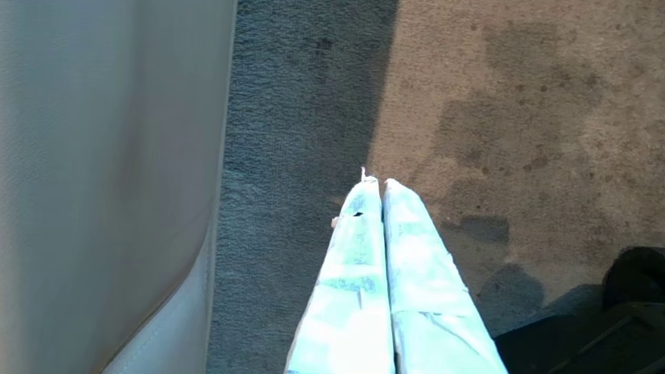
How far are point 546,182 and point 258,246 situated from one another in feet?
1.124

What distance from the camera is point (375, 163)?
517mm

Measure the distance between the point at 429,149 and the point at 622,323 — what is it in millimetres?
252

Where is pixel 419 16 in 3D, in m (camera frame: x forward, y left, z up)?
(0.481, -0.091, 0.177)

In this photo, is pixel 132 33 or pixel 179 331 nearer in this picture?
pixel 132 33

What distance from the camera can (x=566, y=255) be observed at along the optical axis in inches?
20.78

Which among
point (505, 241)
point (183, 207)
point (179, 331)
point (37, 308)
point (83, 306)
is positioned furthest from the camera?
point (505, 241)

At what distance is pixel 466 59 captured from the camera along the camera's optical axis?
48.7 cm

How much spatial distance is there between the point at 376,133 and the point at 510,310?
10.89 inches

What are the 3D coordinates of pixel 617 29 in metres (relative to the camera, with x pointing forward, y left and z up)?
(0.472, -0.295, 0.162)

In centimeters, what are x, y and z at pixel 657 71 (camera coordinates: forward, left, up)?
(47.8, -34.3, 12.2)

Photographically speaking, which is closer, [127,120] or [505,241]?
[127,120]

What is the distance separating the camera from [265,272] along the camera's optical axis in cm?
55.2

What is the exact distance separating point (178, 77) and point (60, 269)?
0.332 feet

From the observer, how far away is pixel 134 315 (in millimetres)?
228

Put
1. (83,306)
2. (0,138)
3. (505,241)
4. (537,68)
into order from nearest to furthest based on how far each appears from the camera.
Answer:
(0,138) → (83,306) → (537,68) → (505,241)

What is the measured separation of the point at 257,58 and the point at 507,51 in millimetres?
265

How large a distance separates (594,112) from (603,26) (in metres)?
0.088

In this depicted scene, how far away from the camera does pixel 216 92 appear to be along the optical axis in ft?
0.959

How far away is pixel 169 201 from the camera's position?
0.231 metres

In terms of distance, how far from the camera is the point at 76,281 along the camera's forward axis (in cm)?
15.0

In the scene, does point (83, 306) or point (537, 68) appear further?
point (537, 68)

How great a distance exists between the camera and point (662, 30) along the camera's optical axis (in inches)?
18.47
